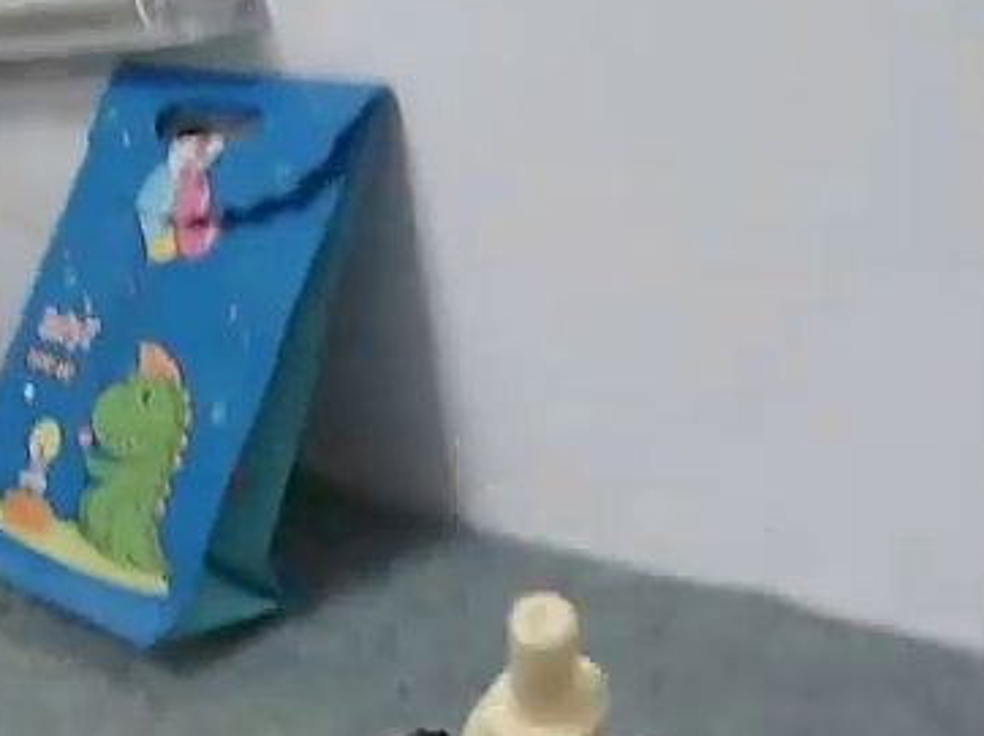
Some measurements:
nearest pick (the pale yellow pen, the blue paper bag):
the pale yellow pen
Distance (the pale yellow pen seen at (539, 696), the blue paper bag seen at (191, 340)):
0.48 meters
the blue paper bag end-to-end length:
0.26 meters
